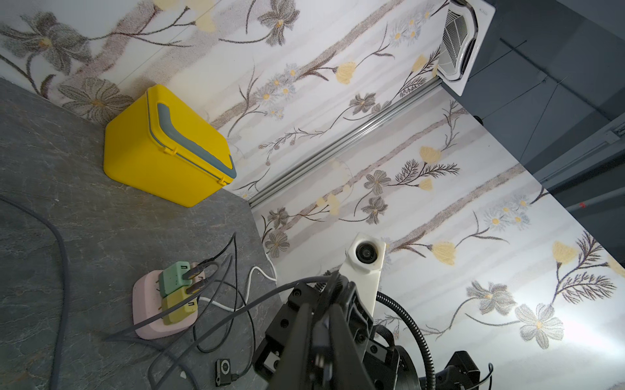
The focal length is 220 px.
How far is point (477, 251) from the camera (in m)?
0.72
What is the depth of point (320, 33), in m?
0.58
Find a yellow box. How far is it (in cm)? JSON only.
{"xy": [168, 156], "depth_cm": 43.3}
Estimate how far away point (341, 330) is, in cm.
7.7
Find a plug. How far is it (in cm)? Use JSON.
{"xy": [172, 280], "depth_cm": 36.9}
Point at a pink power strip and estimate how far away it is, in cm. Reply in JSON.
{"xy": [146, 295], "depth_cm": 35.2}
